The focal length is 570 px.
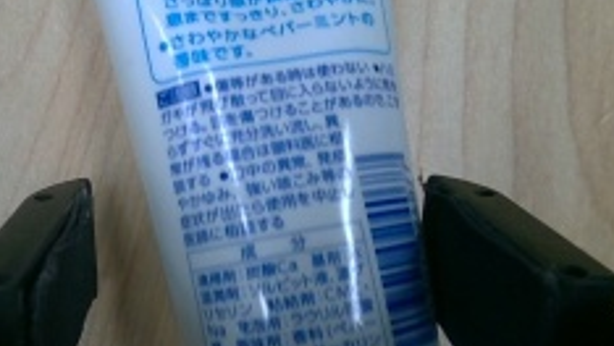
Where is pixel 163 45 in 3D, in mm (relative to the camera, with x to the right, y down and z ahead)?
(-19, -17, 75)

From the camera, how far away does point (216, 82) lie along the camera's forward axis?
0.277 feet

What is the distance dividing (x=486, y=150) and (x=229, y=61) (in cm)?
6.3

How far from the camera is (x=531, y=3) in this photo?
126mm

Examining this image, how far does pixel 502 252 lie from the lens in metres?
0.075

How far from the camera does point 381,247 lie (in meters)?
0.086

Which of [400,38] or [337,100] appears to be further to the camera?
[400,38]

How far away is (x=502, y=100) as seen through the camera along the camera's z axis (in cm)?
12.5

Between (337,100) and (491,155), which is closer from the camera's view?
(337,100)

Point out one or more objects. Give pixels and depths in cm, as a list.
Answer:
- tube [274,255]: 8.5 cm

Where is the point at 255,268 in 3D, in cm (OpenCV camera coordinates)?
(-0.8, 1.4, 8.5)

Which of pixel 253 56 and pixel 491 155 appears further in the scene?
pixel 491 155

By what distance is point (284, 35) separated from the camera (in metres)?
0.084

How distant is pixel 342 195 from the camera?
8.7cm

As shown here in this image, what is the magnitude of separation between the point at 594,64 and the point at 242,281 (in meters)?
0.091

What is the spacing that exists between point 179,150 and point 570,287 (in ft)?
0.173

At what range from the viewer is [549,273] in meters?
0.069

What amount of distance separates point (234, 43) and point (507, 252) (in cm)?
4.5
